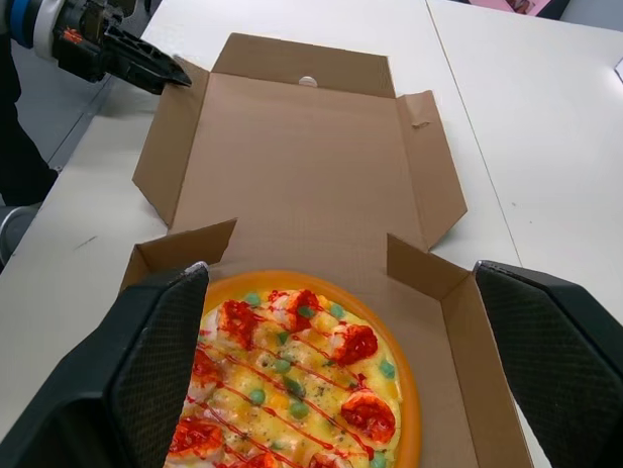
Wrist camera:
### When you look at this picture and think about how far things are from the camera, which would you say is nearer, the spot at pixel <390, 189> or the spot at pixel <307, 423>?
the spot at pixel <307, 423>

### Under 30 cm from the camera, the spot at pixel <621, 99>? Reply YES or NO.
NO

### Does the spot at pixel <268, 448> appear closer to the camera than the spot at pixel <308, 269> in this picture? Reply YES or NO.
YES

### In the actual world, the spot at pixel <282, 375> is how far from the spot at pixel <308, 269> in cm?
9.7 cm

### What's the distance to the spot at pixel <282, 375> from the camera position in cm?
23.6 cm

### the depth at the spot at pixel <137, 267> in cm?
25.2 cm

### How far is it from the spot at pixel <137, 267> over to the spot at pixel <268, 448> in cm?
13.5 cm

